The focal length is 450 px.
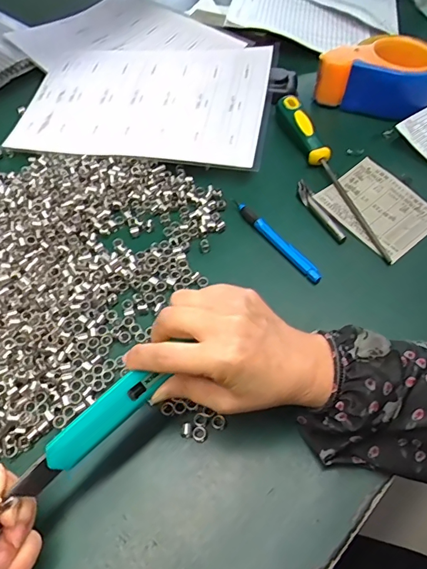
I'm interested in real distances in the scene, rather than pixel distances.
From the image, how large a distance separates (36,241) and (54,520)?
25.1 centimetres

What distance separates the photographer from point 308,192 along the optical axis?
0.486 meters

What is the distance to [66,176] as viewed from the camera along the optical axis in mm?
490

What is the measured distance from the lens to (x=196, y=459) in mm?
344

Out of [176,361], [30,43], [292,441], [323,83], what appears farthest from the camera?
[30,43]

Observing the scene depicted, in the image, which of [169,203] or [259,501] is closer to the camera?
[259,501]

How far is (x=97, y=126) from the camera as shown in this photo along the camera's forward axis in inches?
21.08

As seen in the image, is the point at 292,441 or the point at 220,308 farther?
the point at 292,441

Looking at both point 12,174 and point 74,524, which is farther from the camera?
point 12,174

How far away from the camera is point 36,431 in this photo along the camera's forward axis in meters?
0.351

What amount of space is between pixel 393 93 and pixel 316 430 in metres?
0.423

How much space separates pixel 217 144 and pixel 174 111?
81 mm

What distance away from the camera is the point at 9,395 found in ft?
1.183

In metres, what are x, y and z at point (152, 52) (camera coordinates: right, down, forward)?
(-0.086, -0.326, 0.625)

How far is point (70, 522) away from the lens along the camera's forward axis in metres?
0.322

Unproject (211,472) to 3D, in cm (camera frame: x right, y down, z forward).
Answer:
(-0.2, 14.3, 33.9)

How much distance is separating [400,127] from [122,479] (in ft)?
1.549

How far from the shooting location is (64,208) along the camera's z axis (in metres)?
0.463

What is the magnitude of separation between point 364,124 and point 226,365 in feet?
1.393

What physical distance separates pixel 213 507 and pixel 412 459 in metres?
0.148

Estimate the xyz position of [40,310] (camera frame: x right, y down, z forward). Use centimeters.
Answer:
(-15.6, 2.4, 40.3)

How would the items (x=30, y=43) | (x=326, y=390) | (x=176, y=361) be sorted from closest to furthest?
(x=176, y=361)
(x=326, y=390)
(x=30, y=43)

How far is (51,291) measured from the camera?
416 millimetres
